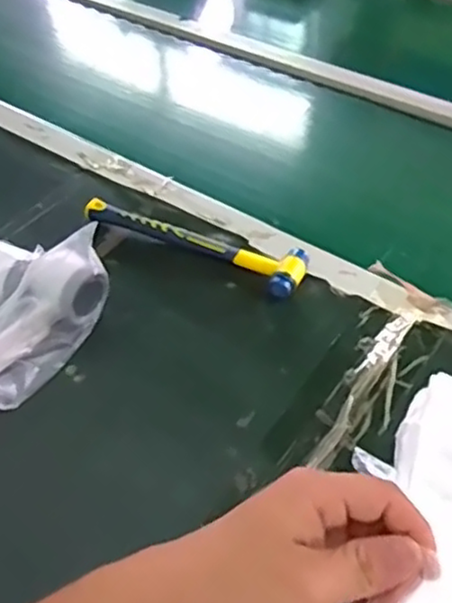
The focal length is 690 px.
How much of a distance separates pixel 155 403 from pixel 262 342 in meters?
0.11

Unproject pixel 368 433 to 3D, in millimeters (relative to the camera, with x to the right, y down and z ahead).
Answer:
(113, 104, 565)

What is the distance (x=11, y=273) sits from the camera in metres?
0.62

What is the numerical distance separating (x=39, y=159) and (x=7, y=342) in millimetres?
320

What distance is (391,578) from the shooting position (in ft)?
1.05

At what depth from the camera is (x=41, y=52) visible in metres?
1.38

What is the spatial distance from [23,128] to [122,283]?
30.9cm

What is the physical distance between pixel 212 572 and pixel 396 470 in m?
0.21

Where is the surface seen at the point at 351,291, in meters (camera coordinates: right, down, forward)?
(0.122, -0.011, 0.676)

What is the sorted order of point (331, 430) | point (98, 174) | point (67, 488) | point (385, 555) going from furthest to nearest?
point (98, 174)
point (67, 488)
point (331, 430)
point (385, 555)

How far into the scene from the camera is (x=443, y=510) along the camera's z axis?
469mm

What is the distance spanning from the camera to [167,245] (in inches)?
28.04

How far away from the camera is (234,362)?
0.63m

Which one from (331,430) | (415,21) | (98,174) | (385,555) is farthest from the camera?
(415,21)

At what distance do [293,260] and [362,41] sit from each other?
1452mm

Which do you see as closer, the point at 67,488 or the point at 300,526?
the point at 300,526

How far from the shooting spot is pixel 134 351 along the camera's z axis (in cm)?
66.1

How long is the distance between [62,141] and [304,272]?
1.222 feet

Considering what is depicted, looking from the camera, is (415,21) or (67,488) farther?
(415,21)

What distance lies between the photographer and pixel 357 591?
320 mm

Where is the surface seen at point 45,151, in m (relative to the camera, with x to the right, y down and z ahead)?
(-0.228, -0.190, 0.847)

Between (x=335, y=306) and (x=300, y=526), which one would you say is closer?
(x=300, y=526)

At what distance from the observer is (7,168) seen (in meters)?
0.83
